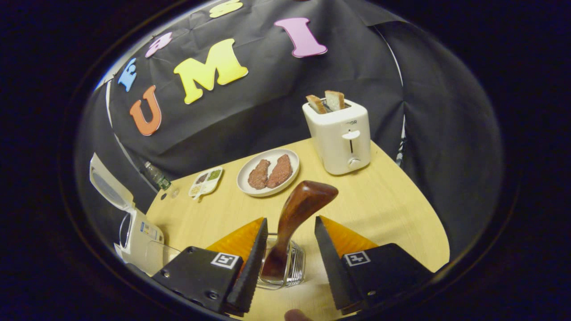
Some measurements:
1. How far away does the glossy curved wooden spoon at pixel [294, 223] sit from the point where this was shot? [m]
It's roughly 0.109m from the lens.
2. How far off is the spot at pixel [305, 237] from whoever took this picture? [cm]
Around 22.7cm.
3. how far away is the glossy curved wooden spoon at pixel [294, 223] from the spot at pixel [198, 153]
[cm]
Somewhere around 76.6cm.
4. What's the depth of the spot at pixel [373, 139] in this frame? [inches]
Approximately 26.0in.
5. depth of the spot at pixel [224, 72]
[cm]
Somewhere near 48.4cm.
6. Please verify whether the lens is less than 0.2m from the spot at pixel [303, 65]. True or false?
false
